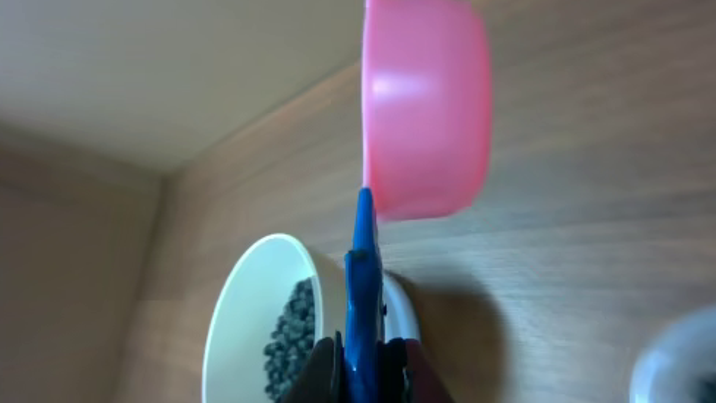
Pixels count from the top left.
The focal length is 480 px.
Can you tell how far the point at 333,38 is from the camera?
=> Estimated at 534 mm.
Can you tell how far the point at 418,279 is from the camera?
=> Estimated at 385 mm.
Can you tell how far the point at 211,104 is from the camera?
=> Estimated at 721 mm.
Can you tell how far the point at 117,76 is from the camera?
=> Estimated at 678 mm.
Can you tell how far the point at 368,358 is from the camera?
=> Estimated at 78 mm.
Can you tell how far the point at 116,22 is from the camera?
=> Estimated at 554 mm.
